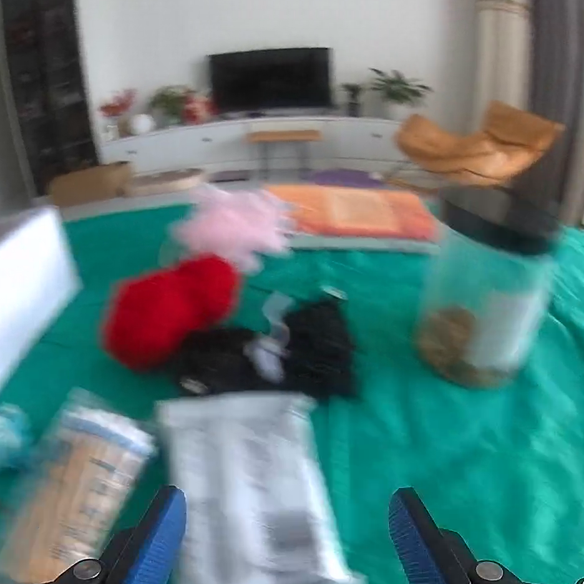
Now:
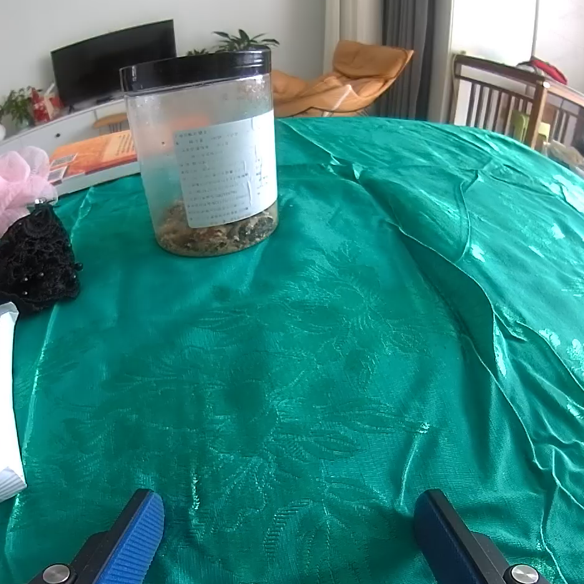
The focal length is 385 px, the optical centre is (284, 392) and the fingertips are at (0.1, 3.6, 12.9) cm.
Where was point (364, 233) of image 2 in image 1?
[575, 390]
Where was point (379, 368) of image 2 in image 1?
out of view
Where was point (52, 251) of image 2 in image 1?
[344, 348]
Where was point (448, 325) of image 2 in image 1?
out of view
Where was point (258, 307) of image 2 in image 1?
[517, 457]
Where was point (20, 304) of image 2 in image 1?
[307, 391]
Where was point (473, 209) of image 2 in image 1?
out of view
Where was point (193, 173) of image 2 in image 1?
[494, 326]
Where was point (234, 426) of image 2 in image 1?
[509, 558]
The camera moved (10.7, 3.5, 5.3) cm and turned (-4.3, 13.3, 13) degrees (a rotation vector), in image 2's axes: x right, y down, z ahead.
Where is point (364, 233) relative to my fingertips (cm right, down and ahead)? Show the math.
Match in image 1: (575, 390)
Lens distortion: too large to triangulate
Estimated depth ≈ 22.4 cm
Right of the camera ≈ 5.0 cm
Down from the camera ≈ -10.0 cm
From the fingertips = (right, down, depth) − fingertips = (5.0, -10.0, 22.4) − (0.1, 3.6, 12.9) = (4.9, -13.6, 9.5) cm
Between the fingers? no
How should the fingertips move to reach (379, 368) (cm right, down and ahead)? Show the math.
Match in image 1: out of view, so can't triangulate
Estimated depth ≈ 15.3 cm
Right of the camera = (x − centre x) × depth ÷ focal length = (379 − 284) × 15.3 ÷ 385 = 3.8 cm
Down from the camera = (y − centre y) × depth ÷ focal length = (368 − 392) × 15.3 ÷ 385 = -1.0 cm
From the fingertips = (right, down, depth) − fingertips = (3.8, -1.0, 15.3) − (0.1, 3.6, 12.9) = (3.7, -4.6, 2.4) cm
Between the fingers? no
